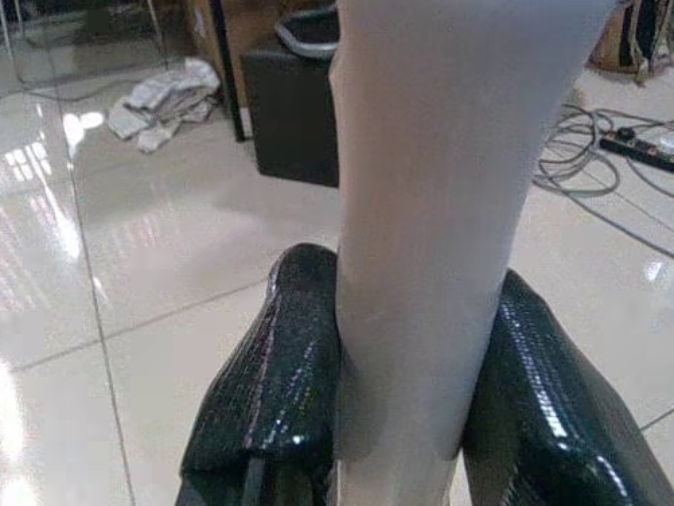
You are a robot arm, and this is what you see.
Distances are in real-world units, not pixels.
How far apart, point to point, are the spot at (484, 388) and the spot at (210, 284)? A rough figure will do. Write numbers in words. thirty-seven inches
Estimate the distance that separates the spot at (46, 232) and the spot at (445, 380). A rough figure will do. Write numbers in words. forty-seven inches
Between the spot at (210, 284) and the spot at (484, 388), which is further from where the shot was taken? the spot at (210, 284)
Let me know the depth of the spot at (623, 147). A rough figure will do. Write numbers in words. forty-seven inches
